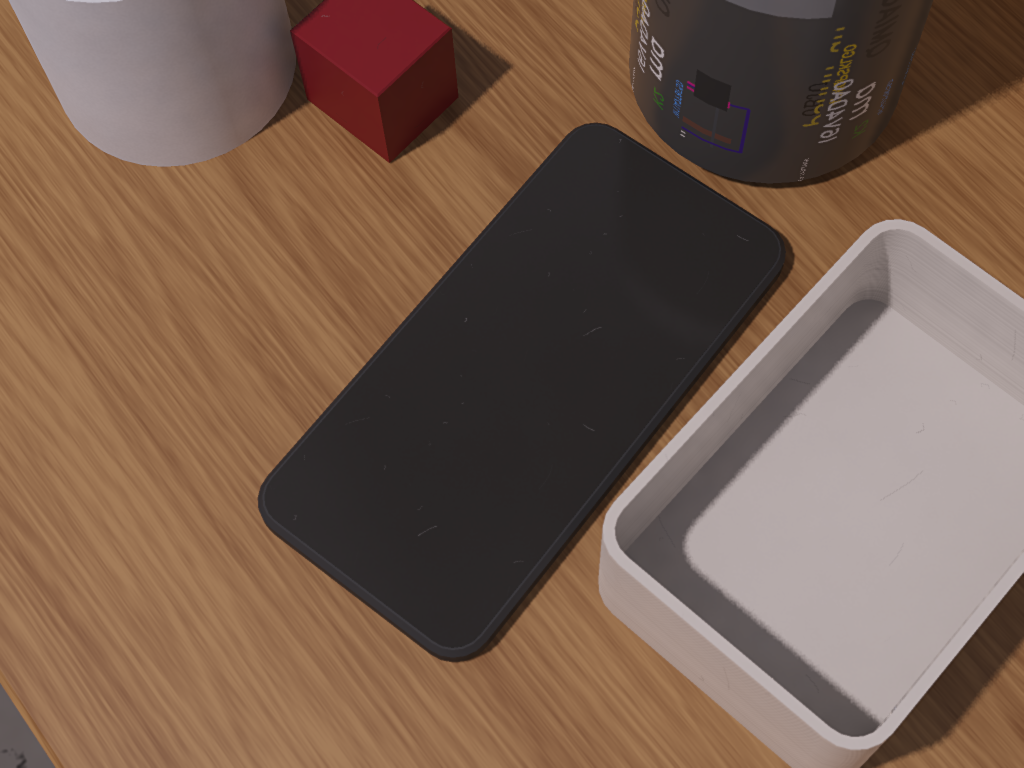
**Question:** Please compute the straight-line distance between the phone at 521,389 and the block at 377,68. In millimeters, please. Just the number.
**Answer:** 94

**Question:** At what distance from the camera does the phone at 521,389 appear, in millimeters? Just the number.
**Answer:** 421

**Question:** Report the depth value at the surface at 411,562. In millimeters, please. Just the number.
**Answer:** 403

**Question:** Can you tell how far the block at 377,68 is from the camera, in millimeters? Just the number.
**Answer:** 431

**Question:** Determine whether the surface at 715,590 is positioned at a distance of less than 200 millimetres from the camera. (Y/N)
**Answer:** N

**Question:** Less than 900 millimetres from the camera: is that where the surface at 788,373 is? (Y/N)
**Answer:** Y

